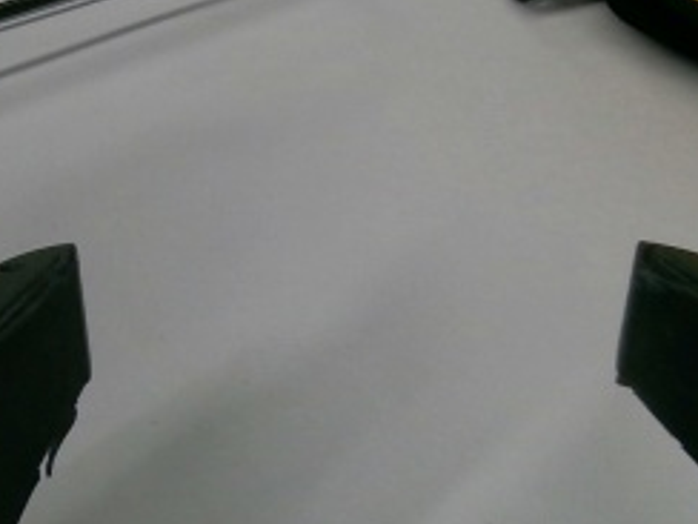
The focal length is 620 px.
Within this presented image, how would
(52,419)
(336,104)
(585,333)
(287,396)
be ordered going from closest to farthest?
(52,419) → (287,396) → (585,333) → (336,104)

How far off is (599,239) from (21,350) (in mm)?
158

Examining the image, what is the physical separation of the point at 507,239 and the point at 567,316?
1.03 inches

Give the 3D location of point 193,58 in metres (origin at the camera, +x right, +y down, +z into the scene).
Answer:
(-0.050, -0.066, 0.195)

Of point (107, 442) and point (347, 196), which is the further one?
point (347, 196)

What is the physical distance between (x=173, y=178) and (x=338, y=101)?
6.0cm

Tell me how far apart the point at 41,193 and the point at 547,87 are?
6.58 inches

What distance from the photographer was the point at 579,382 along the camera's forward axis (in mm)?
156

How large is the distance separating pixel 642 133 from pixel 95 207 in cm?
17.5

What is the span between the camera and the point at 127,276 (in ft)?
0.48

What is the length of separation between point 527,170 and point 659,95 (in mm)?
71

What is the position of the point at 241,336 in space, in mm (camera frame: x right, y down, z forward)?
(-25, 17, 145)

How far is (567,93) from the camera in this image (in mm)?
219

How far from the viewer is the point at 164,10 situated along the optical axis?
0.673ft

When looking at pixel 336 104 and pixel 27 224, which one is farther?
pixel 336 104

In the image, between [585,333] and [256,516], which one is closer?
[256,516]

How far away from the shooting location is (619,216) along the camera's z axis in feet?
0.62

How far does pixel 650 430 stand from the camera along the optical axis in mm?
152

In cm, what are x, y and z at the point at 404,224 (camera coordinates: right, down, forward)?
(1.5, -1.0, 17.3)

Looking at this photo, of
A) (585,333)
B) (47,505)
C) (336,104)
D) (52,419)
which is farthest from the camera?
(336,104)

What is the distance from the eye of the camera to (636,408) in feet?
0.51

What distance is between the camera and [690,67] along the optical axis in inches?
9.50

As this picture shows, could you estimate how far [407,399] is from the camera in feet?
0.47
